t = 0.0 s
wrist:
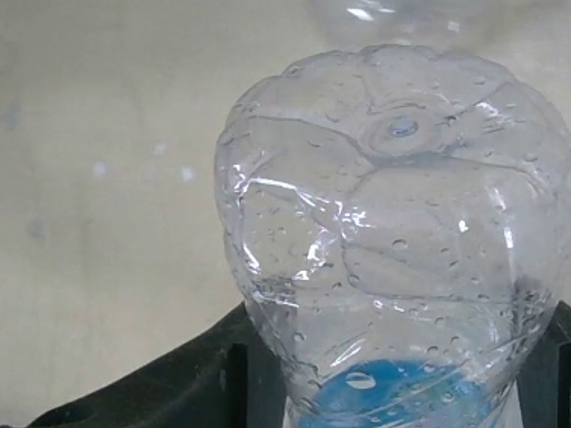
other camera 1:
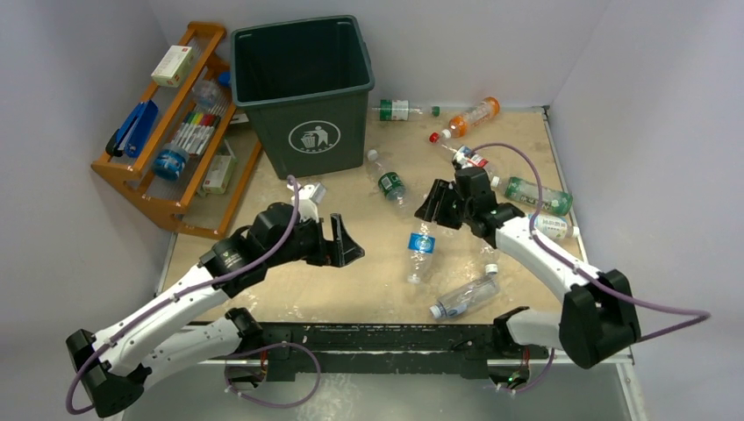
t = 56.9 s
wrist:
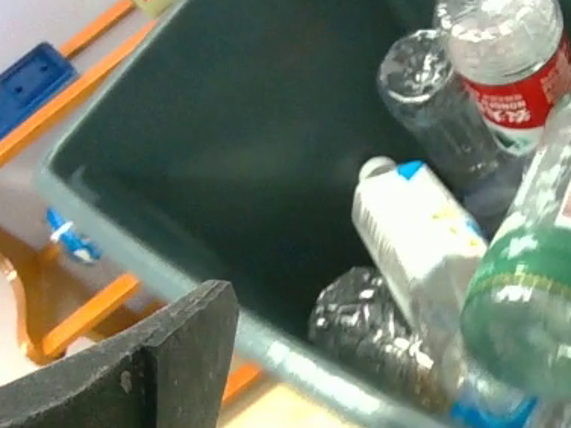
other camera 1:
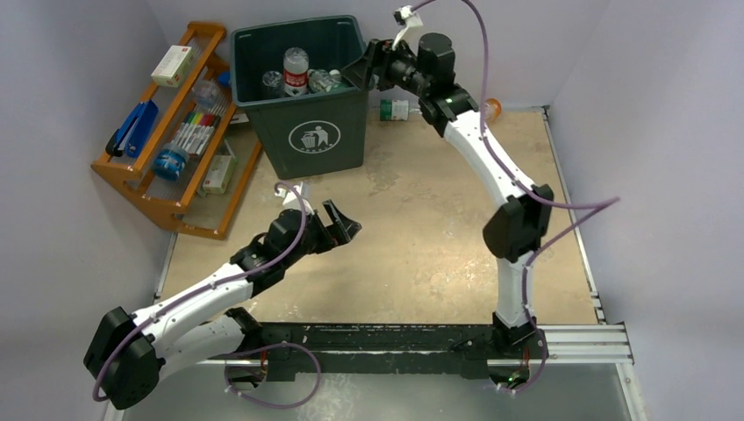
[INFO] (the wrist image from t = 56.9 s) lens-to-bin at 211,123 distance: 39.8 cm
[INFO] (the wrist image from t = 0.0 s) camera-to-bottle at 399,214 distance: 10.9 cm
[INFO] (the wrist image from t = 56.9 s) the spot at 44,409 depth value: 8.3 cm
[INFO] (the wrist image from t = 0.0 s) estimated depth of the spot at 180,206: 35.3 cm
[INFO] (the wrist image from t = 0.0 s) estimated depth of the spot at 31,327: 48.1 cm
